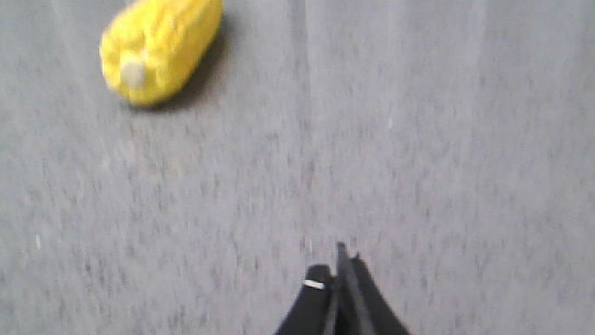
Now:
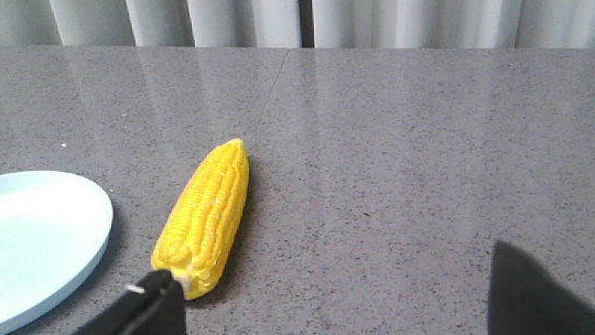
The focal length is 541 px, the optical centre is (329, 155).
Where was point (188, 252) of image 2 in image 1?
[142, 33]
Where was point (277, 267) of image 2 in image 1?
[250, 84]
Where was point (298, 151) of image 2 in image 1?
[279, 7]
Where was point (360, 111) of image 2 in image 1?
out of view
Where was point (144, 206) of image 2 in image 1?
hidden
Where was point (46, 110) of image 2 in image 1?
out of view
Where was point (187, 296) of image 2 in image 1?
[142, 93]
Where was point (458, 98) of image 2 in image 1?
out of view
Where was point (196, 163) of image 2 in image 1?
hidden
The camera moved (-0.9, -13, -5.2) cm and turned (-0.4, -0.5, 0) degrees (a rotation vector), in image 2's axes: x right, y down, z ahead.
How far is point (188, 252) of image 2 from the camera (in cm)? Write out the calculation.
In image 1: (142, 33)
Lens distortion: small
Without the rotation = (142, 33) rotated by (0.4, 0.5, 0) degrees = (147, 29)
Shift in y = 29 − 252 = -223 px
Pixels from centre = 29 − 155 = -126 px
Depth = (focal length × move down − pixels from centre × move ahead) ÷ shift = (541 × (-13) − (-126) × (-5.2)) ÷ (-223) = (-7033 − 655.2) ÷ (-223) = -7688.2 ÷ (-223) = 34.5 cm
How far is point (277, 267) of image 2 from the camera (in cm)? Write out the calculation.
In image 1: (250, 84)
Lens distortion: small
Without the rotation = (250, 84) rotated by (0.4, 0.5, 0) degrees = (255, 80)
Shift in y = 80 − 267 = -187 px
Pixels from centre = 80 − 155 = -75 px
Depth = (focal length × move down − pixels from centre × move ahead) ÷ shift = (541 × (-13) − (-75) × (-5.2)) ÷ (-187) = (-7033 − 390) ÷ (-187) = -7423 ÷ (-187) = 39.7 cm
